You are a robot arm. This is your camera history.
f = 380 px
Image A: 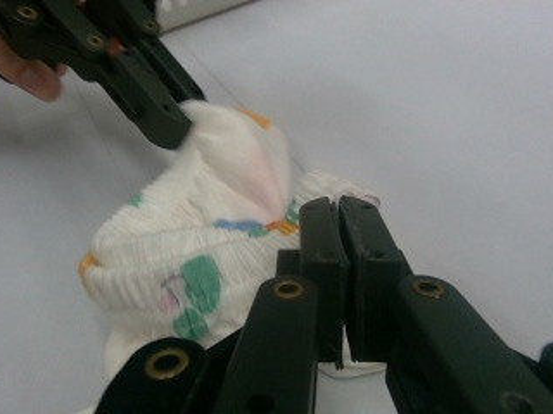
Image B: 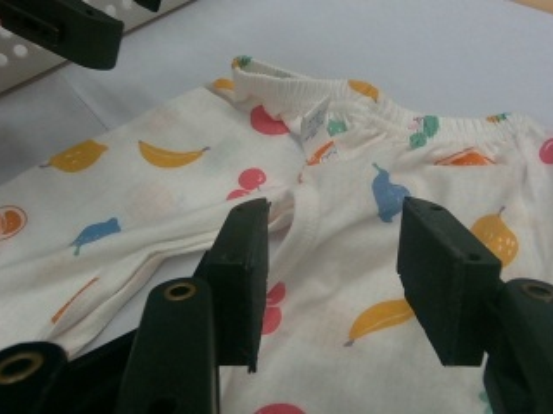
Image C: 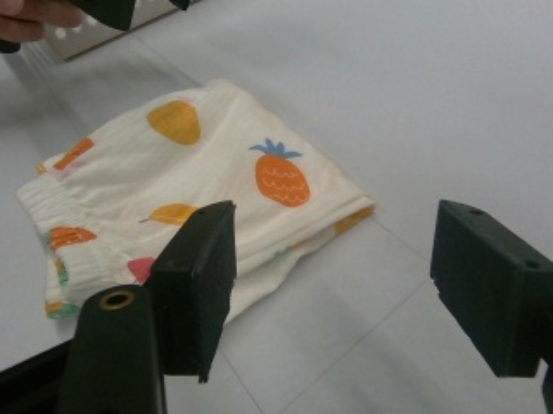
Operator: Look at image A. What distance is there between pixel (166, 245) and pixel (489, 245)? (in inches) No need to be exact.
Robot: 6
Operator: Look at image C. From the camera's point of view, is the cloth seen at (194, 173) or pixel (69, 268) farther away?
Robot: cloth seen at (194, 173)
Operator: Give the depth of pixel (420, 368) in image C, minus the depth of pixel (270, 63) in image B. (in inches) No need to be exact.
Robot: -6
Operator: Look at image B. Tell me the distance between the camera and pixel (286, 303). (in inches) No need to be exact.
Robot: 7
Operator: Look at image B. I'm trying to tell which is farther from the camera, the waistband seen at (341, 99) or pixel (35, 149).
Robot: pixel (35, 149)
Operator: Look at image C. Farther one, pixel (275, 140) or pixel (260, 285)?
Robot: pixel (275, 140)
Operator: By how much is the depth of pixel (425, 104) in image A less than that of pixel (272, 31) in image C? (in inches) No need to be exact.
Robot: 3
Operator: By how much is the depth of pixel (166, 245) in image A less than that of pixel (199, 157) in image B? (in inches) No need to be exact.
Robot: 4
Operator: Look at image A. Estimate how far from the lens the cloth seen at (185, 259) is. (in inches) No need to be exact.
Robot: 5
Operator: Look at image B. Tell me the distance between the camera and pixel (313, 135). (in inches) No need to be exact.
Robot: 9
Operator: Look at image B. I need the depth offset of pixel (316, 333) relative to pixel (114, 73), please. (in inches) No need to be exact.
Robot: -5
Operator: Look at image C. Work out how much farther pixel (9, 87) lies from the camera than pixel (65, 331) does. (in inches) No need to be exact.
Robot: 7
